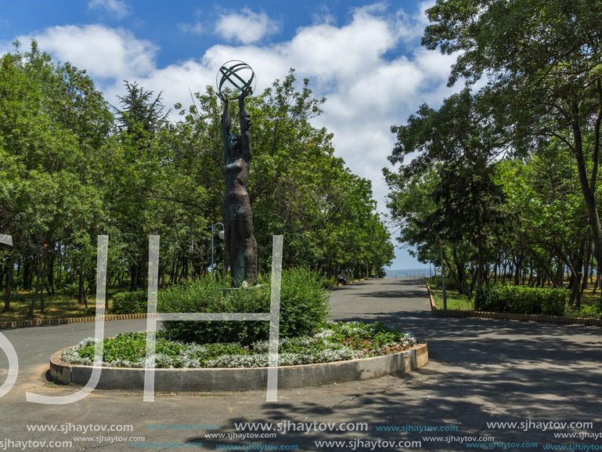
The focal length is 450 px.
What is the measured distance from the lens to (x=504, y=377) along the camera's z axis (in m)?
7.21

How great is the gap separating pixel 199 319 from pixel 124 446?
382cm

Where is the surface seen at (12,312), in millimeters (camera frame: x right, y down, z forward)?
(-13621, 4070, 20777)

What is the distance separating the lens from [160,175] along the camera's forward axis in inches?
799

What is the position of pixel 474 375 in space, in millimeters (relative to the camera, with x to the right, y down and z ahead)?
(2802, 2416, 7379)

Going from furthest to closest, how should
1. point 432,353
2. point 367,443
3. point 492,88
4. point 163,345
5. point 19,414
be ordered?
point 492,88 → point 432,353 → point 163,345 → point 19,414 → point 367,443

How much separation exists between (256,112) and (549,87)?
1095cm

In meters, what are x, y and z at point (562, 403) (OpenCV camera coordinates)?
(3.27, 2.22, 5.76)

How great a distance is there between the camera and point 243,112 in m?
10.0

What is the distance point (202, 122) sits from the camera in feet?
64.8

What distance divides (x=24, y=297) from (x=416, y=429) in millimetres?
30706

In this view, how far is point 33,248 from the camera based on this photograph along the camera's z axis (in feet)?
56.2

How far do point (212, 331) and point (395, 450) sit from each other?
464 cm

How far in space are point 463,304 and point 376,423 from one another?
1814 cm

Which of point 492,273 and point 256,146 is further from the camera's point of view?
point 492,273

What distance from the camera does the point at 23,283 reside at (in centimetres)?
3508

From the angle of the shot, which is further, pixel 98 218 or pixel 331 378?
pixel 98 218

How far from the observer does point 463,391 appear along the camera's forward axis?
635 cm

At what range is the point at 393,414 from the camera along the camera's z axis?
207 inches

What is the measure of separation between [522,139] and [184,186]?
48.9 feet

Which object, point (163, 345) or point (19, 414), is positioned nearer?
point (19, 414)

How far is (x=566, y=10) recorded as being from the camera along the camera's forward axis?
30.6ft

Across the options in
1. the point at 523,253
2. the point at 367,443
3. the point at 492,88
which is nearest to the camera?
the point at 367,443
